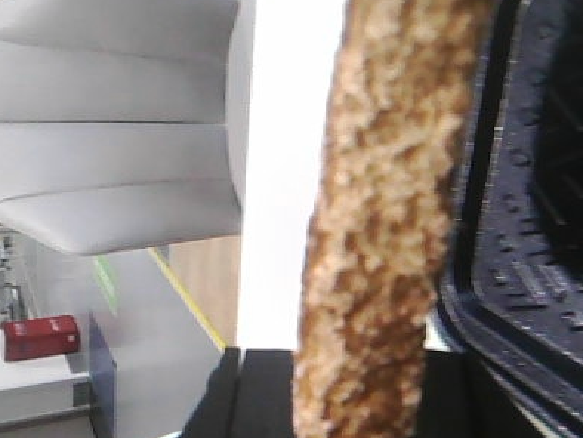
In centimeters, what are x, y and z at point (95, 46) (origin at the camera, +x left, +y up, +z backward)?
(33.7, 29.7, -129.7)

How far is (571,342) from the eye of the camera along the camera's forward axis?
0.626 ft

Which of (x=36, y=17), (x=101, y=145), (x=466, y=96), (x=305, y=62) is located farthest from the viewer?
(x=101, y=145)

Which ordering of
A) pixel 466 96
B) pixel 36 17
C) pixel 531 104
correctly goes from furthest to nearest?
1. pixel 36 17
2. pixel 531 104
3. pixel 466 96

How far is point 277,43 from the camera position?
48.4 cm

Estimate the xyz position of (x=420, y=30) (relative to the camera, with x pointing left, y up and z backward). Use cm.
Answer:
(-1.3, 1.9, -7.2)

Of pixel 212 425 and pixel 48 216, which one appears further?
pixel 48 216

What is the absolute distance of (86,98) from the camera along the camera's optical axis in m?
1.34

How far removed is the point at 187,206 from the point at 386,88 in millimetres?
1284

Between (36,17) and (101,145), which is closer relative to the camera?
(36,17)

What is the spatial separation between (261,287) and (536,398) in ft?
1.10

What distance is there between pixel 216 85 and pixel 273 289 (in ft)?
3.17

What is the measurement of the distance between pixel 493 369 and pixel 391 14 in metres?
0.17

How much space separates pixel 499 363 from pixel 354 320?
14.7 cm

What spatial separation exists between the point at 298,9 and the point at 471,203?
0.27m

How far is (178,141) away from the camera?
139.4cm

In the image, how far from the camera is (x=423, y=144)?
7.6 cm

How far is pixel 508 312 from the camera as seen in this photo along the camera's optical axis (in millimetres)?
214

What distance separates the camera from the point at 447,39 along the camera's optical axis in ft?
0.24

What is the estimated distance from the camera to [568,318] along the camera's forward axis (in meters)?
0.19

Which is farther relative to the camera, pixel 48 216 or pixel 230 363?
pixel 48 216

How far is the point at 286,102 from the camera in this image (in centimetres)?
47.6

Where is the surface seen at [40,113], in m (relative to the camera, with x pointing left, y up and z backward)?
(0.441, 0.187, -1.333)
